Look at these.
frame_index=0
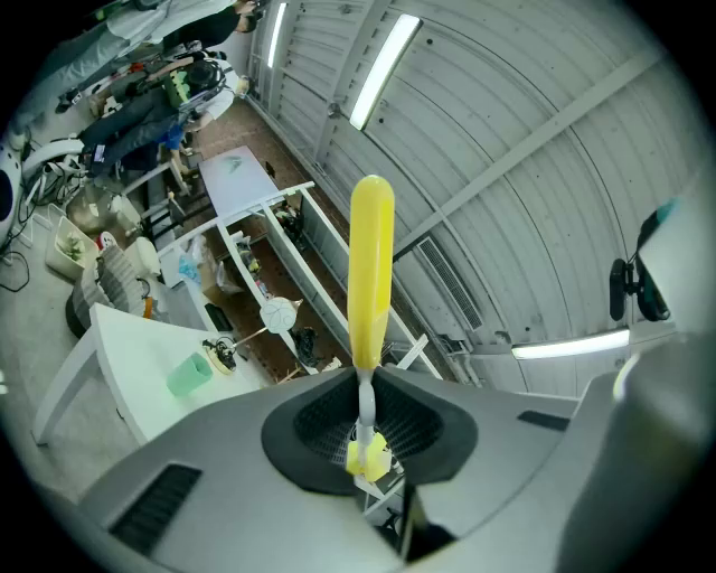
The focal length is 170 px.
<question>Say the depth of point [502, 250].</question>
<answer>Approx. 4.6 feet.</answer>
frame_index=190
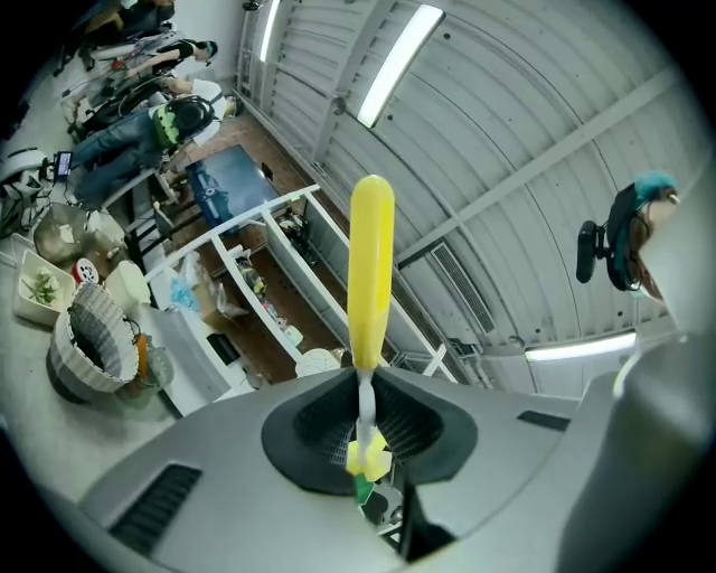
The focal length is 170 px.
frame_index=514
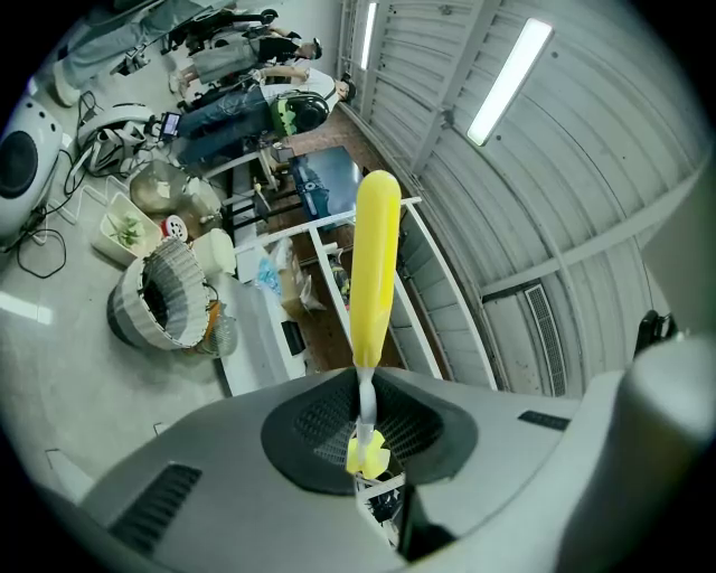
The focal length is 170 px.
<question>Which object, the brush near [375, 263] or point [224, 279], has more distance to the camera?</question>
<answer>Point [224, 279].</answer>
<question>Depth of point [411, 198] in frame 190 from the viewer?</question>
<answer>Approx. 6.1 feet.</answer>
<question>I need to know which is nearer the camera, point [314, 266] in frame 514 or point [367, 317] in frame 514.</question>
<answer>Point [367, 317] in frame 514.</answer>
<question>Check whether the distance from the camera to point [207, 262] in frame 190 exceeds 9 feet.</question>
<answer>No.</answer>
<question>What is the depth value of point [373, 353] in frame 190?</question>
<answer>Approx. 0.3 feet.</answer>
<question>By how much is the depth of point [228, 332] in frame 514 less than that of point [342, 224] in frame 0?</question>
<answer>5.0 feet.</answer>
